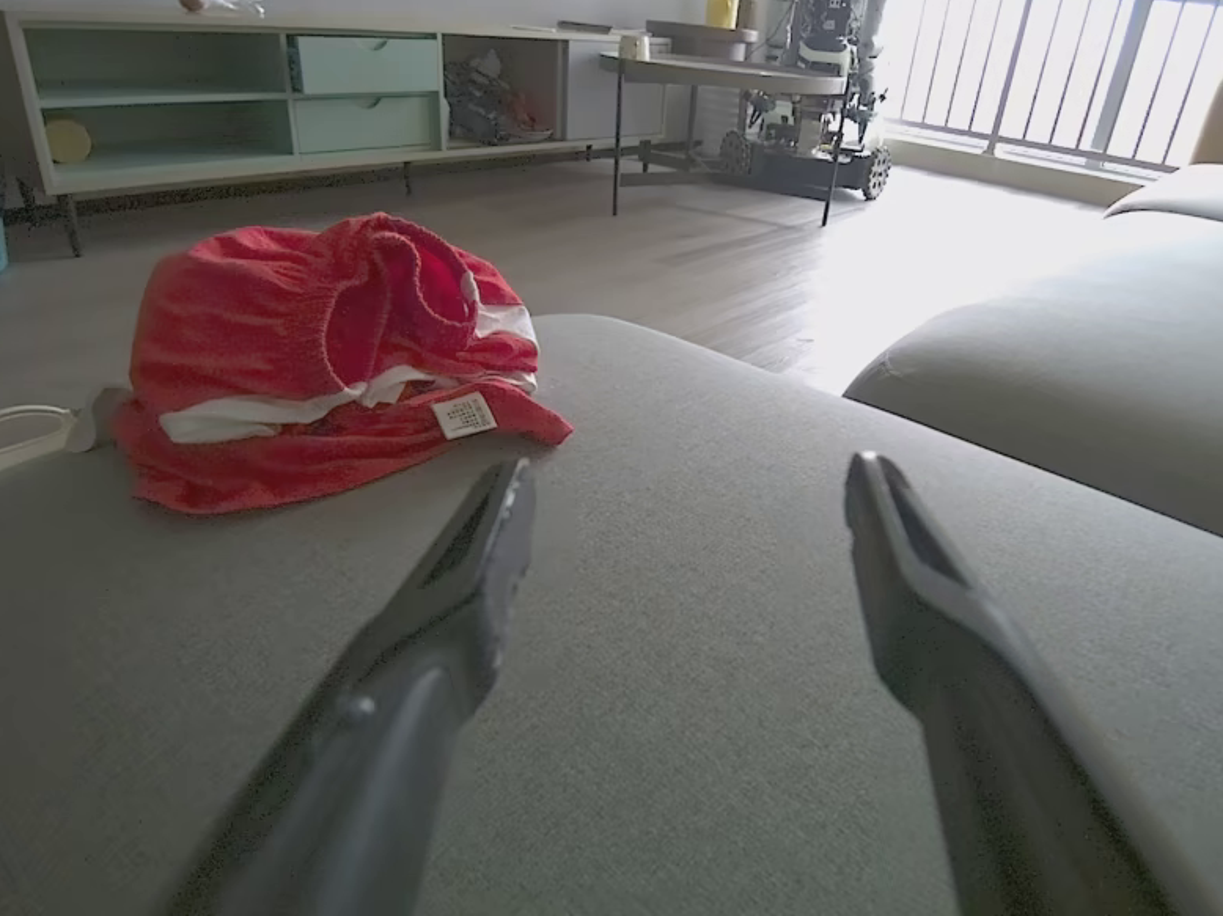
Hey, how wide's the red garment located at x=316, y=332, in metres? About 0.217 m, judging by the image.
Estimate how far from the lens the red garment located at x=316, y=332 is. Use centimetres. I'd say 37.5 cm.
